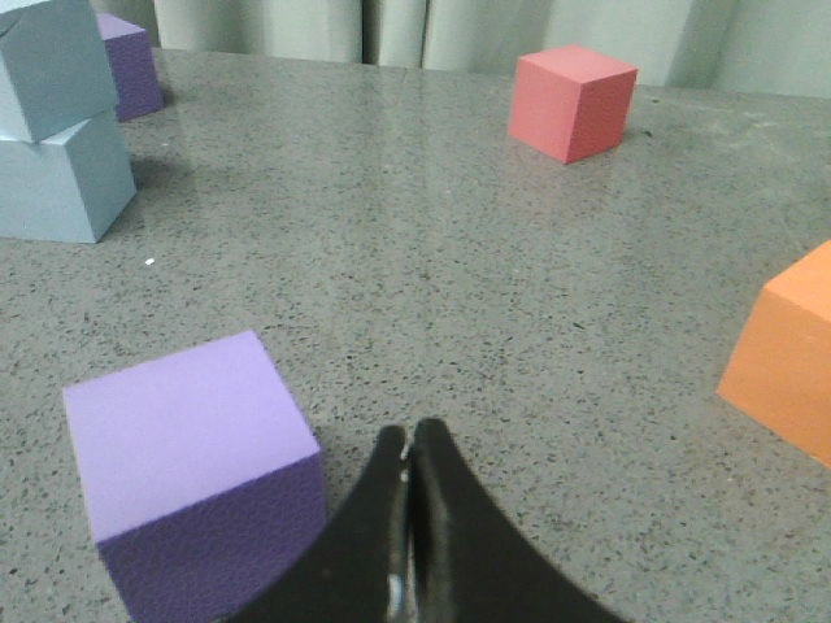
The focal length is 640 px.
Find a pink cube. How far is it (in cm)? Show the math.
Position in the image: (573, 91)
Opposite edges: (515, 91), (625, 117)
Size in the image = √((625 − 515)² + (117 − 91)²) = 113 px
True size ≈ 8.3 cm
Depth = focal length × true size ÷ size in the image = 640 × 8.3 ÷ 113 = 47.0 cm
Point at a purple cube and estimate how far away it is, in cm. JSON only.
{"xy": [198, 451], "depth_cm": 18.2}
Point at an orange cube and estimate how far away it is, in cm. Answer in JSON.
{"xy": [777, 375], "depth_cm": 26.5}
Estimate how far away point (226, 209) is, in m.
0.397
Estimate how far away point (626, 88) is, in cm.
46.2
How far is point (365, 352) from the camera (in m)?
0.303
